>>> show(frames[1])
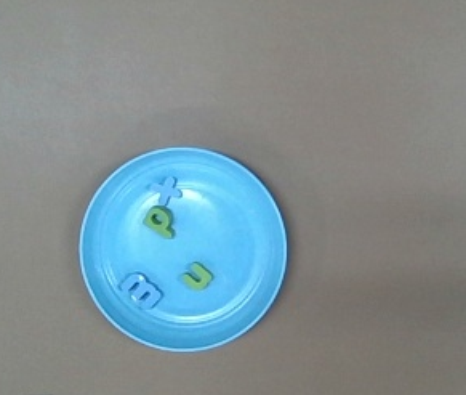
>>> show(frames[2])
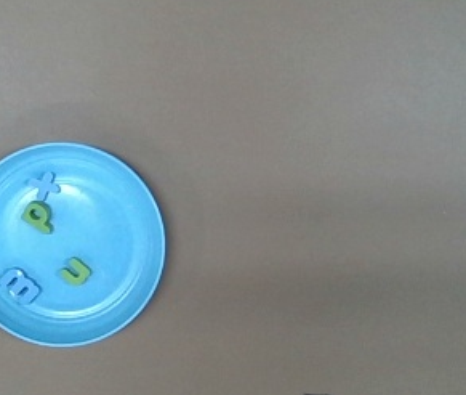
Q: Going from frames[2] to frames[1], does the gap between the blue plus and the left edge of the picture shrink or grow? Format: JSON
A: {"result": "grow"}
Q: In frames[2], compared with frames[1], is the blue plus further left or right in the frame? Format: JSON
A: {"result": "left"}
